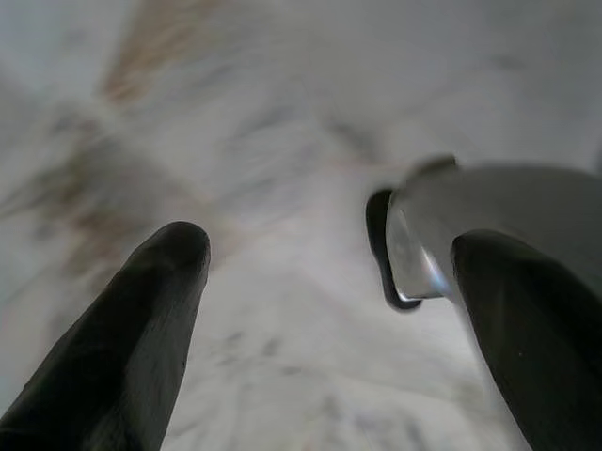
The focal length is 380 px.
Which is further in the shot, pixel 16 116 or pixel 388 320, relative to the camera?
pixel 16 116

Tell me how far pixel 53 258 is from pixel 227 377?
477mm

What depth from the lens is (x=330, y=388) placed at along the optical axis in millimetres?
679

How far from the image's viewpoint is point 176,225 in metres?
0.099

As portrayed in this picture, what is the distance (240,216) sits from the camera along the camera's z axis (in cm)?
64.4

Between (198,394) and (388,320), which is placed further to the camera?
(198,394)

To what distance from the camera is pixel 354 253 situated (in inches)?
24.39

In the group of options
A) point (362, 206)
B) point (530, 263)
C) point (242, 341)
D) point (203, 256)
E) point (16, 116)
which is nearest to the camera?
point (530, 263)

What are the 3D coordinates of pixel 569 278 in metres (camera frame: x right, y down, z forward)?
(0.047, 0.009, 0.069)

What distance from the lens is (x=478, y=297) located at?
0.287ft

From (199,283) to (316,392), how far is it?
0.659 metres

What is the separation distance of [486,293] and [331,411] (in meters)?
0.684

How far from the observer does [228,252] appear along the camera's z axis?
2.168ft

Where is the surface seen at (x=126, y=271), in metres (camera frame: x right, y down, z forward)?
(-0.034, 0.009, 0.073)

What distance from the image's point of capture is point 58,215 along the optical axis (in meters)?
0.823

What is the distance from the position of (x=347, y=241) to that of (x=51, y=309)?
70.0cm

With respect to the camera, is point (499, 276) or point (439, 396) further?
point (439, 396)

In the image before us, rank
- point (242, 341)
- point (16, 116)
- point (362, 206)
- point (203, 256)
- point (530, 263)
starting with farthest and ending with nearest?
point (16, 116)
point (242, 341)
point (362, 206)
point (203, 256)
point (530, 263)

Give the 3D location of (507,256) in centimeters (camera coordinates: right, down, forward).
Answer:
(4.2, 0.6, 8.0)

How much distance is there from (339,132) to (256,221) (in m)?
0.196

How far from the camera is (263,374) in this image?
0.697 m

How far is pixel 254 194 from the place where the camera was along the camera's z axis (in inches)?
24.85

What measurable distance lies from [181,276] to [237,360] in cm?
67.3
